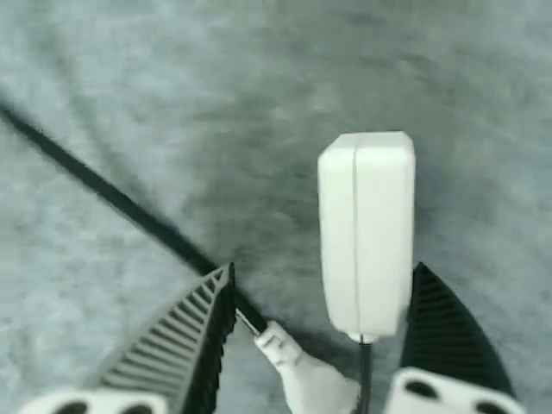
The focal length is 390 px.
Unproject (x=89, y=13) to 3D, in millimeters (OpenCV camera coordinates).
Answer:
(-47, -49, 99)

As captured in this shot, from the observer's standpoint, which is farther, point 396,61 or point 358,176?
point 396,61

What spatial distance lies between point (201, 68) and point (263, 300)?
7.3 cm

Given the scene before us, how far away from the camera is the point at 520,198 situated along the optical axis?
0.12m

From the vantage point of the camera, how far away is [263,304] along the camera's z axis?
12.8cm

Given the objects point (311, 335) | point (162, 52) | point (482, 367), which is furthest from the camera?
point (311, 335)

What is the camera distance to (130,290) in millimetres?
123

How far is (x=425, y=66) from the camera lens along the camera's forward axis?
4.28 inches

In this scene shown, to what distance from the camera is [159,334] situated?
0.09m

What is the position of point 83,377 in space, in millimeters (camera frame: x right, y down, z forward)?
(-64, 58, 132)

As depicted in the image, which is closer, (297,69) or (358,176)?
(358,176)

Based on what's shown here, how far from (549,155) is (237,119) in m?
0.10

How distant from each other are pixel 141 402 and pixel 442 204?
9.9 cm

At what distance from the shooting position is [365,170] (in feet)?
0.28

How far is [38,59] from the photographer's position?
4.01 inches

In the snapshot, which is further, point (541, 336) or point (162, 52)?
point (541, 336)

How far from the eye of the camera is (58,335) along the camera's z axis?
0.415ft

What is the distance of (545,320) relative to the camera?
0.452 ft

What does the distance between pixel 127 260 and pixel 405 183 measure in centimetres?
8.4

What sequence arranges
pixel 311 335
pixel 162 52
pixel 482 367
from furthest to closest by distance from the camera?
1. pixel 311 335
2. pixel 162 52
3. pixel 482 367

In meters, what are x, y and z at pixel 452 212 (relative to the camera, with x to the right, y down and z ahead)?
(0.056, 0.002, 0.123)

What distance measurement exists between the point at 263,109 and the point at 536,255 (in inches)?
4.00

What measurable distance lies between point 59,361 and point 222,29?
0.12m
